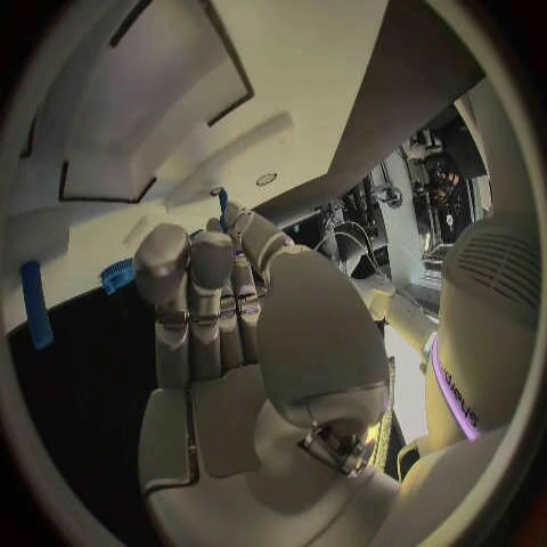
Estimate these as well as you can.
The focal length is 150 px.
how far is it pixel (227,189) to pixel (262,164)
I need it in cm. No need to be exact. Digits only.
4
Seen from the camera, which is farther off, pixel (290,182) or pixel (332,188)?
pixel (332,188)
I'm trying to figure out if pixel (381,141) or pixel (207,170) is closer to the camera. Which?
pixel (207,170)
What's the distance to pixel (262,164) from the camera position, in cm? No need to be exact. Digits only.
12
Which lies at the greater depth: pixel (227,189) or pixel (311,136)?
pixel (227,189)
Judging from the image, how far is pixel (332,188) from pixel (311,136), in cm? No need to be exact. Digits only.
30
